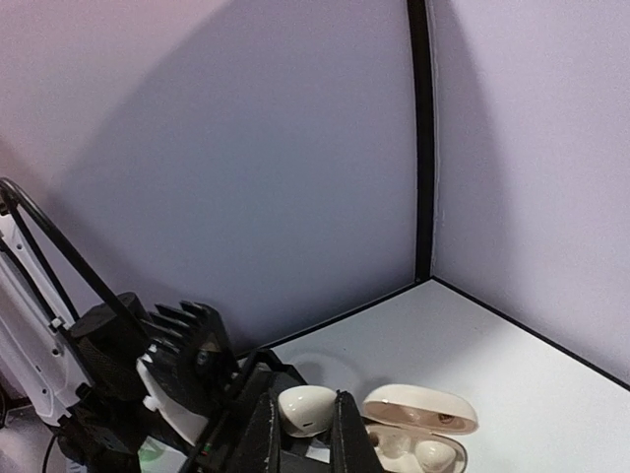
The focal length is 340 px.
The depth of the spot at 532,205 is 52.3 cm.
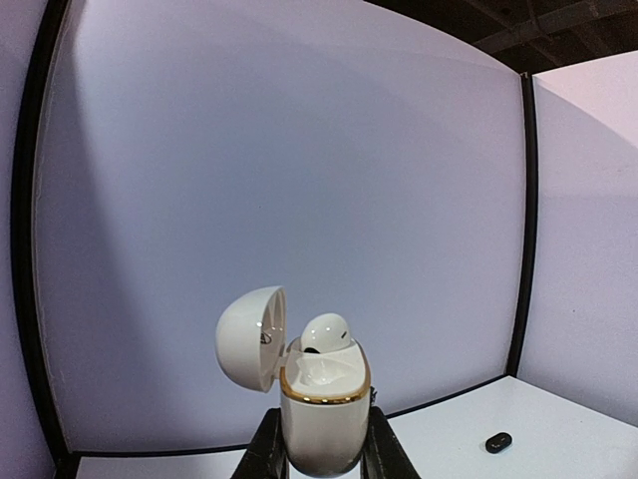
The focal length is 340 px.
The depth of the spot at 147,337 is 52.8 cm.
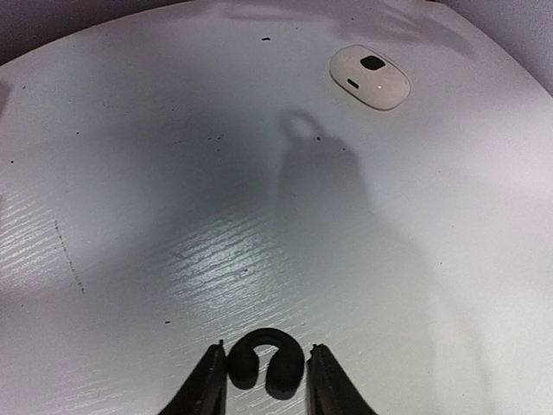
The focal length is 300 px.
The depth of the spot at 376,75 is 16.0 cm.
